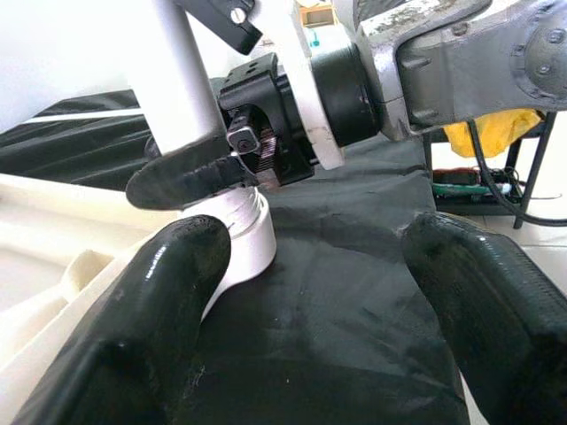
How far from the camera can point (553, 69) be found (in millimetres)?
116

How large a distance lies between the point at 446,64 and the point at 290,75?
5.5 cm

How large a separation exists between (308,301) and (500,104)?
4.27 inches

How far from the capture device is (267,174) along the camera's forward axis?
144mm

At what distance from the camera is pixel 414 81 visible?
0.130 m

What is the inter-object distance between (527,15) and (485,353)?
10.7 cm

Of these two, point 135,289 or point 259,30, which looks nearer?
point 135,289

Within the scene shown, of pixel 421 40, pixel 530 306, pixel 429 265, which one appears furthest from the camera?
pixel 421 40

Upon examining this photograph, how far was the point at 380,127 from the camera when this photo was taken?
0.488 feet

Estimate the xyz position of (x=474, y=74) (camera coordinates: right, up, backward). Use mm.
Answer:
(66, 49, -124)

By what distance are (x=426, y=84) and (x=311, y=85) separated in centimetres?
4.2

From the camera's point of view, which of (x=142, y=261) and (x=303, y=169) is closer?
(x=142, y=261)

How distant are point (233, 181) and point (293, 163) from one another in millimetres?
27

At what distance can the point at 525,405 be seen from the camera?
59mm

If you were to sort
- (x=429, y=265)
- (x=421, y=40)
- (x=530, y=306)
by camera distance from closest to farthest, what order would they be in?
(x=530, y=306) < (x=429, y=265) < (x=421, y=40)

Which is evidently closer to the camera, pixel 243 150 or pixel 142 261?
pixel 142 261

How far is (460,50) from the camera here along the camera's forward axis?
0.120m

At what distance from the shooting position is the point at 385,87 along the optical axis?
0.131 metres

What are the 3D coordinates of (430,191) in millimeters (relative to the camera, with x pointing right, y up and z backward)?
(81, 13, -200)

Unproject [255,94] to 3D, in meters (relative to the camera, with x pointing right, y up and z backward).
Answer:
(-0.011, 0.046, -0.138)

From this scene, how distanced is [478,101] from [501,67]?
1.3 cm

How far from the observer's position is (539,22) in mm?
111

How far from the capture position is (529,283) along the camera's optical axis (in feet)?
0.199
